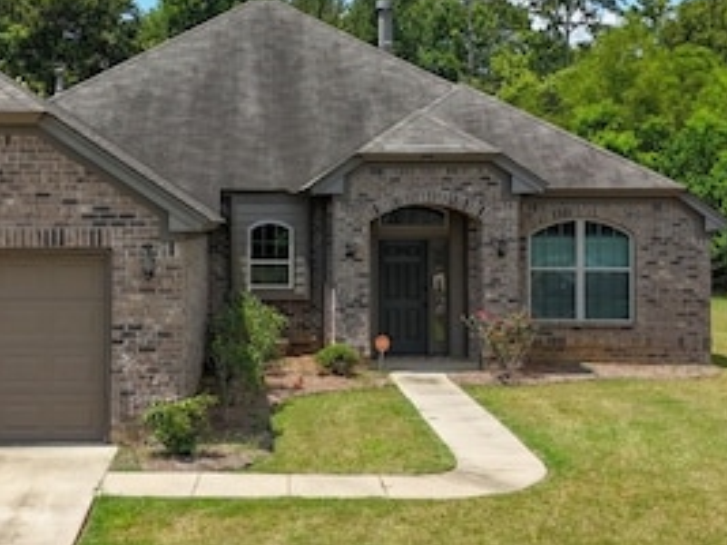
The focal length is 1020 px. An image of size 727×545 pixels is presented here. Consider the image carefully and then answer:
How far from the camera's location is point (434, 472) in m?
10.8

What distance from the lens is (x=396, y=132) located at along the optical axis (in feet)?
57.7

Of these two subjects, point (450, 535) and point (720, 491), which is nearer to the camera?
point (450, 535)

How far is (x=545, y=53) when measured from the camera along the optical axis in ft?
181

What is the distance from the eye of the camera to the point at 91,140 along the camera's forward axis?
11.6 m

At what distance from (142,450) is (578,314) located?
32.3 feet

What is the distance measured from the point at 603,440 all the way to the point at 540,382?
424 cm

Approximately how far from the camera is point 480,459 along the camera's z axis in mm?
11436

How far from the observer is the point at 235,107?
20.6m

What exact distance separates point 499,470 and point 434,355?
8029 millimetres

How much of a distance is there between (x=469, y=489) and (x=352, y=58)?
44.4 feet

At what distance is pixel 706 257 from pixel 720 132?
18634mm

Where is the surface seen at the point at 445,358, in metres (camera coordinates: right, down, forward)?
(1.44, 1.54, 18.89)

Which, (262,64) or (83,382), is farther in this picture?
(262,64)

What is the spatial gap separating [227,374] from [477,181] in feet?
17.8

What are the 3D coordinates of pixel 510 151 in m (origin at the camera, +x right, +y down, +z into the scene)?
(2.65, -2.24, 18.94)

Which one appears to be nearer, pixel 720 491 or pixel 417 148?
pixel 720 491

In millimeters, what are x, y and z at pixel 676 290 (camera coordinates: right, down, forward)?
(5515, 282, 18910)

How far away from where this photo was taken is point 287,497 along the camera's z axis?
967 centimetres

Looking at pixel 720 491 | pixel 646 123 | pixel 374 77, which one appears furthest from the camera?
pixel 646 123

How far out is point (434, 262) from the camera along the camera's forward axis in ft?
62.0

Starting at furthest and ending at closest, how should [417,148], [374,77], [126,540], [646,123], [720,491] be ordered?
[646,123] → [374,77] → [417,148] → [720,491] → [126,540]

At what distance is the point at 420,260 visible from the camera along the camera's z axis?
18907 mm
